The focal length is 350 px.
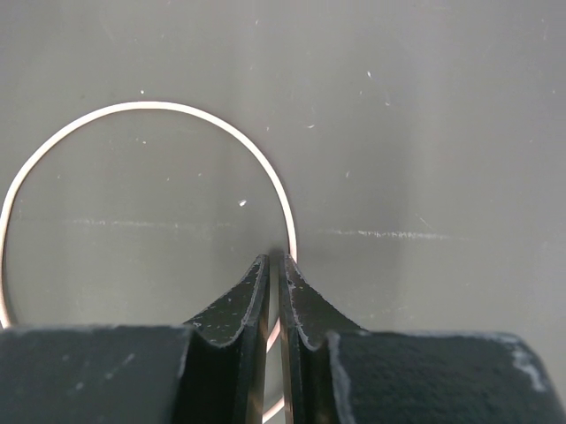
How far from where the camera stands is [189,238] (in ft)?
0.513

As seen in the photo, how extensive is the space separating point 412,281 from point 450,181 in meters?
0.048

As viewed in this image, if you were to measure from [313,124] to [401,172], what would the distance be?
4.5 cm

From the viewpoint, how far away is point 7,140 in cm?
15.5

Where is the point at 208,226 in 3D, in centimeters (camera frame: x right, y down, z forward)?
(-3.4, 0.5, 15.6)

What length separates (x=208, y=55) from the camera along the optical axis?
6.10 inches

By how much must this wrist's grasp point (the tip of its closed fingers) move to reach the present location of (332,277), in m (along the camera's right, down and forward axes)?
(0.026, 0.008, 0.008)

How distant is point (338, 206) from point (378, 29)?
82mm

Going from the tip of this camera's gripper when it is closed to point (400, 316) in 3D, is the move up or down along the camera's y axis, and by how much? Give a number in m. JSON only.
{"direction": "down", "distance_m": 0.026}

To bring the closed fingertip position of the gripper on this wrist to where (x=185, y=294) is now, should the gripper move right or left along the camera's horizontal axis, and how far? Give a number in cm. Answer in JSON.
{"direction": "left", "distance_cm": 4.1}

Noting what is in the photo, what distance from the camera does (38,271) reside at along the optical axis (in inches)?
6.16

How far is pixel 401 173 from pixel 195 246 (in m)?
0.098

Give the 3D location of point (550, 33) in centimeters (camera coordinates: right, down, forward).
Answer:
(12.1, -8.2, 15.5)

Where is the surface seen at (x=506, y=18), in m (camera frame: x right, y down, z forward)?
(0.101, -0.089, 0.155)

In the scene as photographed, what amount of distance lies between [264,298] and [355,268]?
0.062m

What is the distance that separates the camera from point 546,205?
0.513 ft

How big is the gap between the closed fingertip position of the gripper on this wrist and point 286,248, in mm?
10

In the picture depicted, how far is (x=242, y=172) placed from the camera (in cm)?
15.6

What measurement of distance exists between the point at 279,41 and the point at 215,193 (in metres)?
0.074

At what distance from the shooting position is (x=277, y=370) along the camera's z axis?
157 millimetres

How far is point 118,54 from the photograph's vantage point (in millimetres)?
155

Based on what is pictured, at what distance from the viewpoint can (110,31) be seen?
0.508ft
